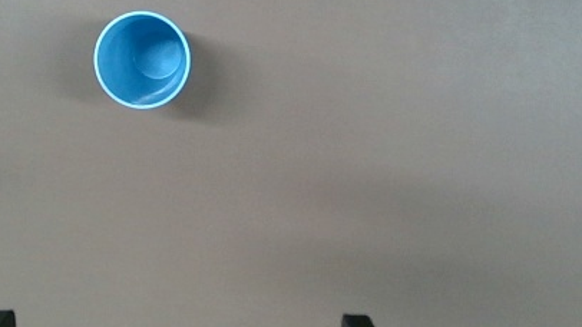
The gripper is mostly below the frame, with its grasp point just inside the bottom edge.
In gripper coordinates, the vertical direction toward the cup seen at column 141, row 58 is up.
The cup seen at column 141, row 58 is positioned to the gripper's left.
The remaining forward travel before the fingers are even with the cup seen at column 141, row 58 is 40.5 cm.
